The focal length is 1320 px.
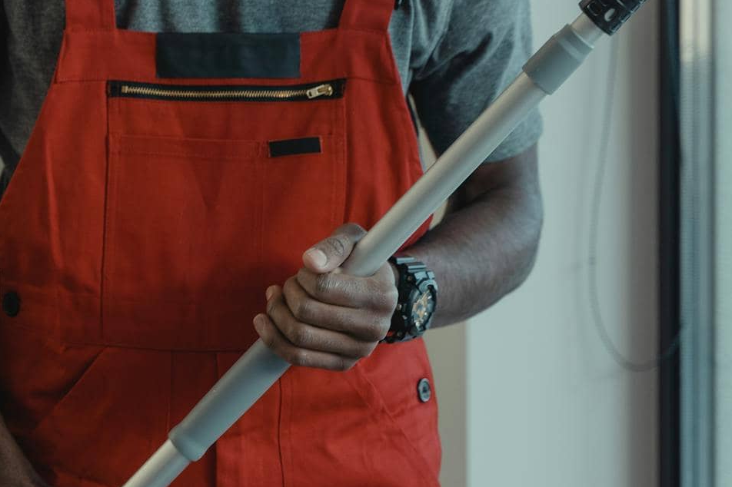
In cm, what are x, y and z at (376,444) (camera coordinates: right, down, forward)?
(1, 14, 92)

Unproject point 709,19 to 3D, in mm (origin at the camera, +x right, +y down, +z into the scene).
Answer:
(398, -261, 1588)

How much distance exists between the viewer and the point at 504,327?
1632 mm

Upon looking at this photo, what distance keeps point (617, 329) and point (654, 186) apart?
186 mm

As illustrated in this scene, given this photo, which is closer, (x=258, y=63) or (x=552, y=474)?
(x=258, y=63)

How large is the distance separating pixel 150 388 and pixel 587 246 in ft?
2.94

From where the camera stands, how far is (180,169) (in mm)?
886

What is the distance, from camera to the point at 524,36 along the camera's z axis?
1.06 meters

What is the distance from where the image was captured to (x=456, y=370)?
164 cm

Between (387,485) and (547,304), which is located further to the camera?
(547,304)

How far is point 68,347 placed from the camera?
34.8 inches

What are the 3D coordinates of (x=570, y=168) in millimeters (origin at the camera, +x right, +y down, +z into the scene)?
(251, -92, 1659)

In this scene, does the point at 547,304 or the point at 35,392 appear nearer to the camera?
the point at 35,392

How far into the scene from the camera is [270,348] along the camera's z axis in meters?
0.78

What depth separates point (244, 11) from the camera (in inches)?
36.5

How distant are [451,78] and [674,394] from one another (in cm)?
75

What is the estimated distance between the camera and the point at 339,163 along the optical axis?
90 cm

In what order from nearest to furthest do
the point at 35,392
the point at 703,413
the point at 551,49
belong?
the point at 551,49
the point at 35,392
the point at 703,413

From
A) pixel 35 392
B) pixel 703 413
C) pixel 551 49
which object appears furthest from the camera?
pixel 703 413

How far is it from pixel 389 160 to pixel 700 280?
0.79m

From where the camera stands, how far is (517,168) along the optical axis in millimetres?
1070

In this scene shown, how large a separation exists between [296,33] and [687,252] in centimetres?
85

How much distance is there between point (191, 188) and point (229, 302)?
0.08 metres
